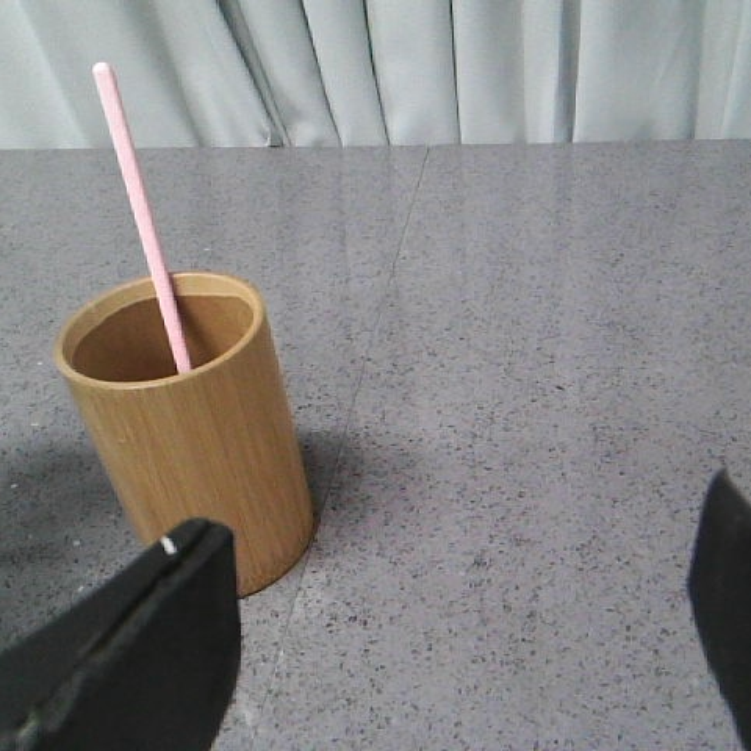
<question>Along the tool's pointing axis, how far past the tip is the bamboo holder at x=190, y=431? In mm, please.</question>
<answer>170 mm</answer>
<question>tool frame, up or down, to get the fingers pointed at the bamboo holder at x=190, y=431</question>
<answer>down</answer>
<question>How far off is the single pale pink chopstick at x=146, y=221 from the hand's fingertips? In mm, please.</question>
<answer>261 mm</answer>
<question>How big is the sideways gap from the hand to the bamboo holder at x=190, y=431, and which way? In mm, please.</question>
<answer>102 mm left</answer>
